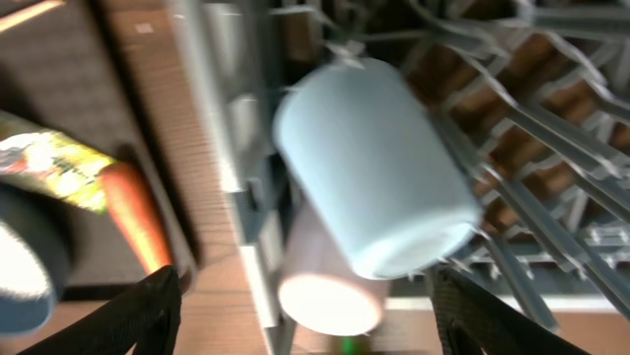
Compute the offset of the carrot from the fingertips (where they meet when closed) in the camera frame, x right, y forward, z up, in metres. (-0.143, 0.158, 0.009)
